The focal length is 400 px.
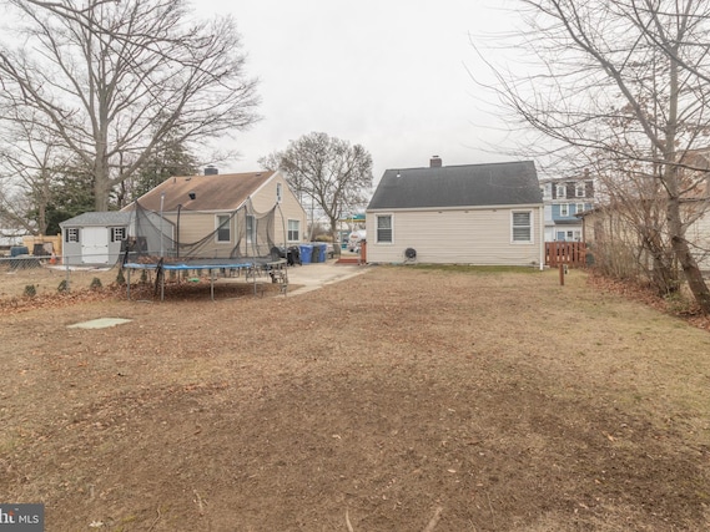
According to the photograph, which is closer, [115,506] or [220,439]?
[115,506]

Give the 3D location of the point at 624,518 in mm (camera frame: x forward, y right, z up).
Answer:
(1920, 1313, -1233)

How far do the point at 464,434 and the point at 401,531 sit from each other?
1072 mm

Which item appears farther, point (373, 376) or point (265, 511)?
point (373, 376)

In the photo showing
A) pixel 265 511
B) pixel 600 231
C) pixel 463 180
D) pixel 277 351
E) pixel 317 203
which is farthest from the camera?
pixel 317 203

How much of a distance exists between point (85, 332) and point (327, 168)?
2942cm

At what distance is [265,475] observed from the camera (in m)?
2.31

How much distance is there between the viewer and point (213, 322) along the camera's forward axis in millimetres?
6766

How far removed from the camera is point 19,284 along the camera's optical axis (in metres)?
12.2

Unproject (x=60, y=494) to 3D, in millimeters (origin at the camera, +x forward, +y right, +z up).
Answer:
(2157, -1598, -1240)

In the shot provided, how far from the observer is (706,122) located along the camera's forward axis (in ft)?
11.8

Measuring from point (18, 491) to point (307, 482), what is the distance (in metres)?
1.58

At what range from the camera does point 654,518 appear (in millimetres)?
1914

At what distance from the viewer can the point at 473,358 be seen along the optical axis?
4.51m

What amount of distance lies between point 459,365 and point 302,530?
2.75 m

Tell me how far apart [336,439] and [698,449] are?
7.75 feet

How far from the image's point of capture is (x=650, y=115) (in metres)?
4.47

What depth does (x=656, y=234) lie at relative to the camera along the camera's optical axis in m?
8.25

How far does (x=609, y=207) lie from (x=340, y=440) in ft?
34.5

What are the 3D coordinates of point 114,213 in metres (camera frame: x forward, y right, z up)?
(20.12, -12.20, 2.66)

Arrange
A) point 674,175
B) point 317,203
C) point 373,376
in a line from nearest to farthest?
point 373,376, point 674,175, point 317,203

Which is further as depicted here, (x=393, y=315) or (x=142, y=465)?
(x=393, y=315)

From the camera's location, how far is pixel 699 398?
11.1 ft
